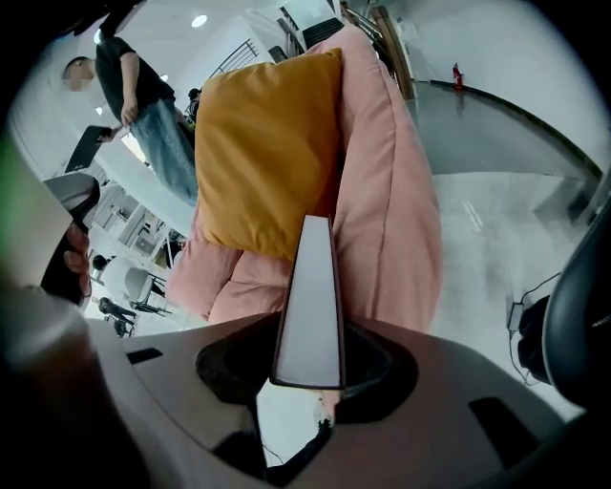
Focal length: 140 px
**Question:** What's the depth to the surface at 226,146 in cm?
**Answer:** 23.6 cm

**Question:** Could you estimate how far the surface at 261,246 is from the camera in cm?
**Answer:** 35.9 cm

**Question:** How much further from the lens than the surface at 200,128 is the surface at 202,258 in cm?
**Answer:** 14.7 cm

**Question:** how far between the mustard cushion near 267,142 and the surface at 226,146
Answer in cm.
**Answer:** 9.2 cm

**Question:** I need the actual distance from the surface at 261,246 to the surface at 299,122, not the on-screen one. Answer in cm.
**Answer:** 28.8 cm

**Question:** Need depth of the mustard cushion near 267,142 from the camera. Answer in cm.
**Answer:** 22.9 cm

